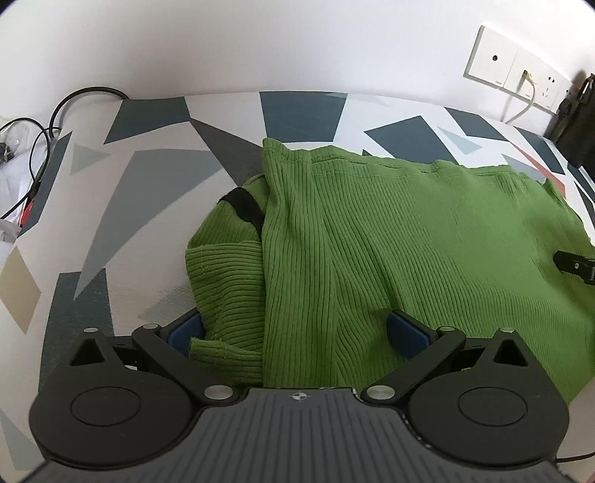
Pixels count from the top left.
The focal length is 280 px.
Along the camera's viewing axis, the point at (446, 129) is 293mm out.
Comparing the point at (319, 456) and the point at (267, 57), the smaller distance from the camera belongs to the point at (319, 456).
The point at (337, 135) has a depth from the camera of 256mm.
